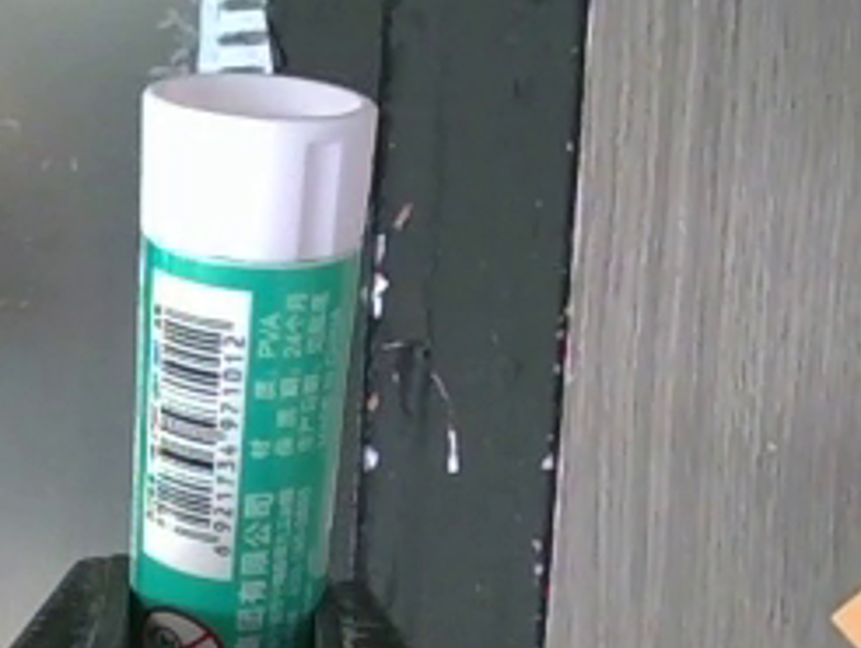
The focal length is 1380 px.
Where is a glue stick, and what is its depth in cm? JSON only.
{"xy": [257, 162], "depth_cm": 11.0}
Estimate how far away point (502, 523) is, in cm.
40.0
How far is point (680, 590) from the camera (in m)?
0.374
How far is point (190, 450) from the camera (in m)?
0.121
